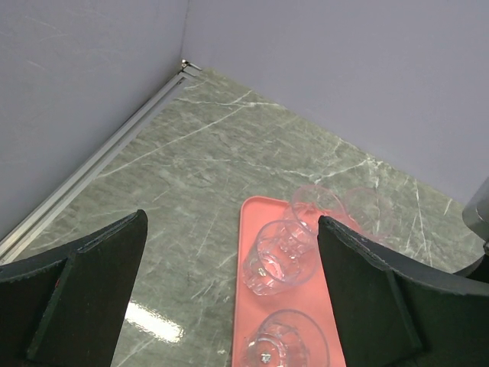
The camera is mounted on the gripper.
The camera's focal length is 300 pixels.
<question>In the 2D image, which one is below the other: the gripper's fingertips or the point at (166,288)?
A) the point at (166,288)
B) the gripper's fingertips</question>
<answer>A) the point at (166,288)</answer>
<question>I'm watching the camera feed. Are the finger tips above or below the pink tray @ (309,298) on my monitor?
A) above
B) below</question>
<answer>A) above</answer>
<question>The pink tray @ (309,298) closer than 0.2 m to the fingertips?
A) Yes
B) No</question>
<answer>B) No</answer>
